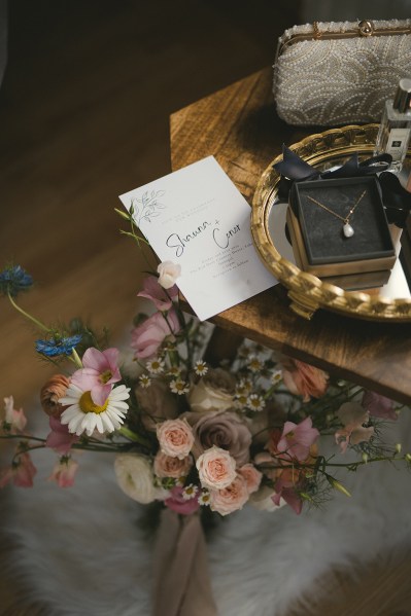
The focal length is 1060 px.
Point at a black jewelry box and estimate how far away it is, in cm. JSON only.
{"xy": [330, 222], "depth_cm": 99.5}
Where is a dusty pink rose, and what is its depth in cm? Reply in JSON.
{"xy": [220, 434], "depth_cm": 111.1}
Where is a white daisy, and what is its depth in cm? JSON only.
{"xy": [92, 411], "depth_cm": 96.8}
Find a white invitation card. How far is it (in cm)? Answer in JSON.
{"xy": [202, 234], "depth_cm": 106.6}
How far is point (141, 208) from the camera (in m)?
1.081
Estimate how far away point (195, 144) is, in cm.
113.2
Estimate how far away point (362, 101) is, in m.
1.111
